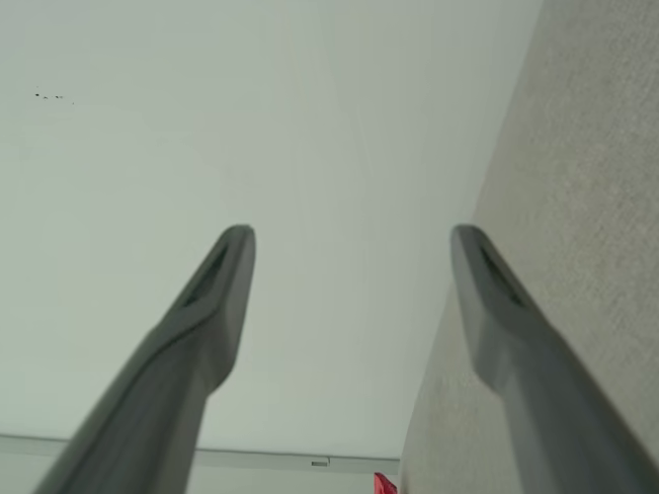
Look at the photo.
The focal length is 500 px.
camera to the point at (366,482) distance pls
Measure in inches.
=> 41.3
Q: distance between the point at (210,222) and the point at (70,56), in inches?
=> 10.7
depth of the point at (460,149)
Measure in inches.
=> 24.3
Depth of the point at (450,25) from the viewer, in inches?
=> 20.7
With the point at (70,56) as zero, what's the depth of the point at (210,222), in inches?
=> 5.4
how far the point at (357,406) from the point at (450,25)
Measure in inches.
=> 28.0
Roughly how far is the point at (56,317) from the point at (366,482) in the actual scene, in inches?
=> 26.8
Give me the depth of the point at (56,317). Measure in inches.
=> 33.6
